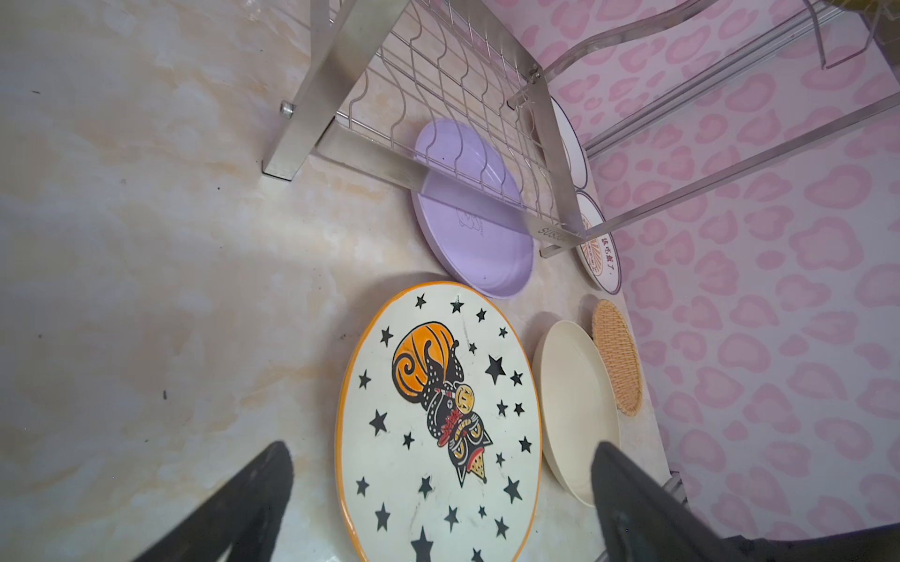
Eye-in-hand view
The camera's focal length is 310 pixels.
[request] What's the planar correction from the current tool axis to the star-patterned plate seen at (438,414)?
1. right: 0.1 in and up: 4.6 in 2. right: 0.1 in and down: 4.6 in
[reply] 2
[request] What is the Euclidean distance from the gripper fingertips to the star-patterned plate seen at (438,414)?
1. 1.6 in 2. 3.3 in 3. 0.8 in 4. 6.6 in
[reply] 4
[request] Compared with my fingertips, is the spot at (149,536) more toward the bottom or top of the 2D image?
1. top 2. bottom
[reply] 2
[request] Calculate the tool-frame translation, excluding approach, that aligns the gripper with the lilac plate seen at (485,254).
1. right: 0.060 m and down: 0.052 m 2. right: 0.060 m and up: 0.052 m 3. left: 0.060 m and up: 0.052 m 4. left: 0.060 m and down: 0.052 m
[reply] 1
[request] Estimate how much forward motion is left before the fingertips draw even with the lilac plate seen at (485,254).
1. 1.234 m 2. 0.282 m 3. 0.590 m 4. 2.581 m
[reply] 2
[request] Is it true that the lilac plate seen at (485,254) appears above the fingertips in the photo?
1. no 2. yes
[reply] 2
